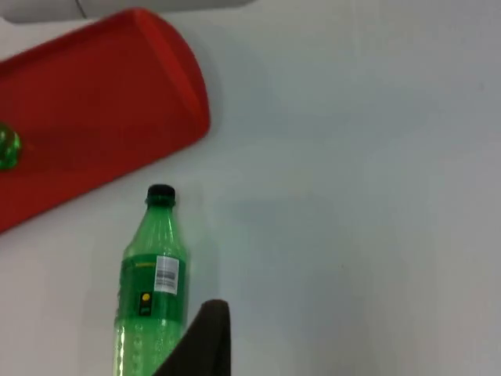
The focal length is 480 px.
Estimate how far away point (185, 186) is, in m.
0.542
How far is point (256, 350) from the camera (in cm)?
44.9
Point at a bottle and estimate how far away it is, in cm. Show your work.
Pixel: (149, 320)
Endpoints: (119, 278), (184, 283)
Apparent size = √((184 − 119)² + (283 − 278)²) = 65 px
True size ≈ 5.9 cm
Distance = focal length × true size / apparent size = 480 × 5.9 / 65 = 43.6 cm
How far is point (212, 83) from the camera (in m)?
0.611
